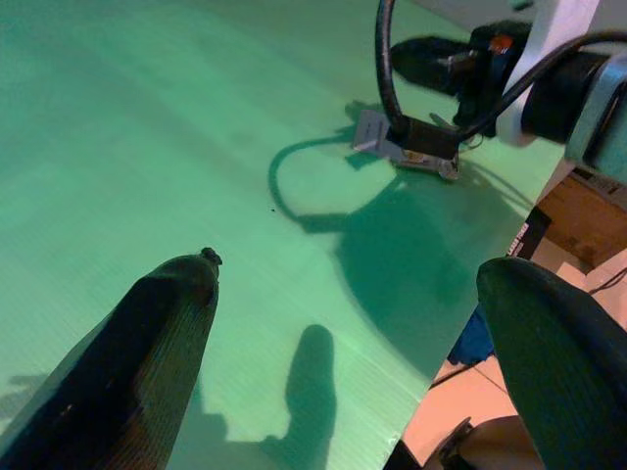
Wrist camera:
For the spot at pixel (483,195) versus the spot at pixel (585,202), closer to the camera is the spot at pixel (483,195).
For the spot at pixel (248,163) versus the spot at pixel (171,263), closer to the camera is the spot at pixel (171,263).
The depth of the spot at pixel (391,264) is 10.0 inches.
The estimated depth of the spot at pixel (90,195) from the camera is 9.4 inches.
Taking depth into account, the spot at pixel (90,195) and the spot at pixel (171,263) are 7.1 inches apart.
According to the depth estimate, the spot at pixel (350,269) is 9.6 inches from the camera.
